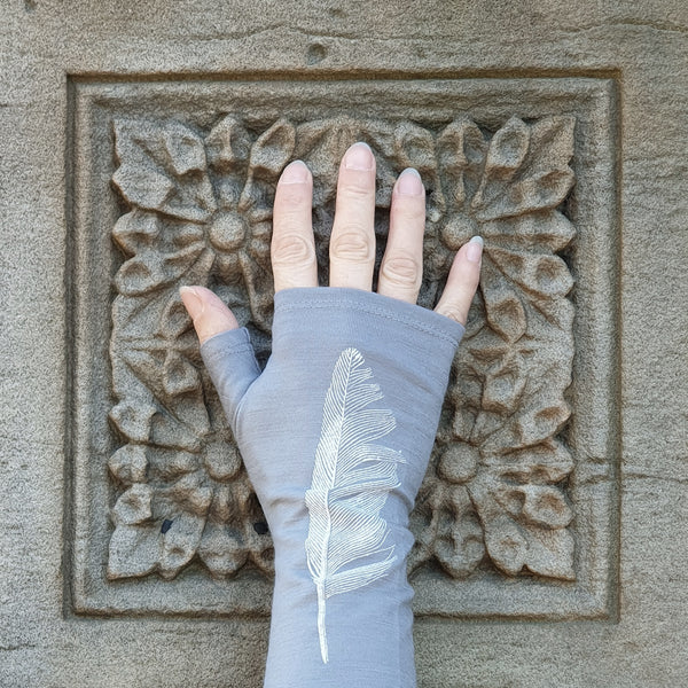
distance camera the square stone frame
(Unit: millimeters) 645 mm.
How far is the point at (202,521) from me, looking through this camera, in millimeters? 647 mm.
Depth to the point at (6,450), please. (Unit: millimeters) 641 mm.
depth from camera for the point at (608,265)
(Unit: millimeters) 642 mm.
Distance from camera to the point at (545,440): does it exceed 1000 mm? Nope.
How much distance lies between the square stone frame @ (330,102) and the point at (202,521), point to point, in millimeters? 231 mm.
